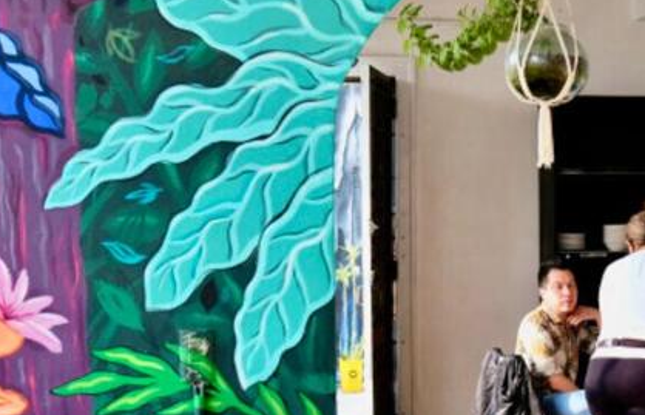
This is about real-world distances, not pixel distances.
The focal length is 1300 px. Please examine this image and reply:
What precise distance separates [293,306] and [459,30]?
4.94m

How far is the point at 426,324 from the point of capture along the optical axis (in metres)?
8.19

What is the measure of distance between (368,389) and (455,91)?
6.73ft

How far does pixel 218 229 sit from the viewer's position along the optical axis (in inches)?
131

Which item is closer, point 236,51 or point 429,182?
point 236,51

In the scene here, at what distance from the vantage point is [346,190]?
8.04m

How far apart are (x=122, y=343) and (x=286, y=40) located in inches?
33.8

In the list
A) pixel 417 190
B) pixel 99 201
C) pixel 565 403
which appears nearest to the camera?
pixel 99 201

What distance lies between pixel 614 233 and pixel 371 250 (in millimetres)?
1743

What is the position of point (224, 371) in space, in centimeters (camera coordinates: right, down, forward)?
(-24, 41, 333)

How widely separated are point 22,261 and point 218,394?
579 mm

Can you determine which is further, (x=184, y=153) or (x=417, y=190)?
(x=417, y=190)

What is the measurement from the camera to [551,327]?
6.74 metres

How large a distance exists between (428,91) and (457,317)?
143cm

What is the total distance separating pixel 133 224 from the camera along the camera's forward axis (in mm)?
3305

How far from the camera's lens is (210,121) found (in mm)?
3301

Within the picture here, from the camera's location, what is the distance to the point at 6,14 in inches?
129

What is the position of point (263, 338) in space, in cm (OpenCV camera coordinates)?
(-15, 33, 334)

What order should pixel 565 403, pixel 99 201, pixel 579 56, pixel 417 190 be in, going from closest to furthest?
pixel 99 201 < pixel 579 56 < pixel 565 403 < pixel 417 190

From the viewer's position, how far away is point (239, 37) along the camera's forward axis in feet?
10.8

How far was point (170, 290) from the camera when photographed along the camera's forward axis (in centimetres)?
331

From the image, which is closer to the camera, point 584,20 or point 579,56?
point 579,56

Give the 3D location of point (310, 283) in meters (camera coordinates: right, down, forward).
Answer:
(-0.03, 0.19, 3.34)
